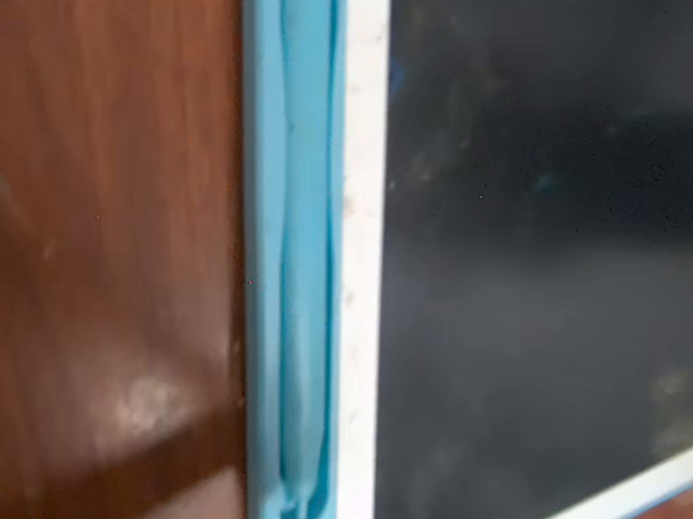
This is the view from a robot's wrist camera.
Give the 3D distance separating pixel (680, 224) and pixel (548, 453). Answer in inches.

That's roughly 2.3 inches.

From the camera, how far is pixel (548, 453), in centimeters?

It's roughly 16.0 centimeters from the lens.

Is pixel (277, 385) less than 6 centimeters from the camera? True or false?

False

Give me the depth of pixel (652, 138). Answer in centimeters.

15.5 centimeters.

